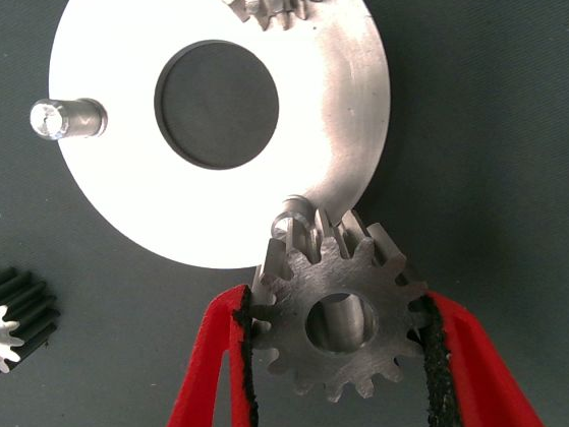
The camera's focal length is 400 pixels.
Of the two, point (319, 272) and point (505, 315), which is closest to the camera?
point (319, 272)

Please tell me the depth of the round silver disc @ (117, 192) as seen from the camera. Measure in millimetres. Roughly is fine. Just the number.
168

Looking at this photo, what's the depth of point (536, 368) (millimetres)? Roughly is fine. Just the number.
178

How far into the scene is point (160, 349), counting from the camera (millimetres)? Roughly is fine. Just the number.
188

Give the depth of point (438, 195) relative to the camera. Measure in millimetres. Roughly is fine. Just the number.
164

